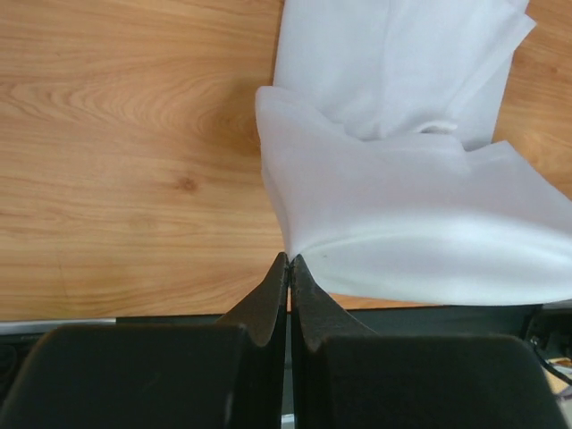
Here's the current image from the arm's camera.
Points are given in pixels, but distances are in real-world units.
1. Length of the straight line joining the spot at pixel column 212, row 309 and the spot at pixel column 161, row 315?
approx. 0.043 metres
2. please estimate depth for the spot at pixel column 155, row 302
approx. 0.293 metres
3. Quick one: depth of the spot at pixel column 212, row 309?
approx. 0.310 metres
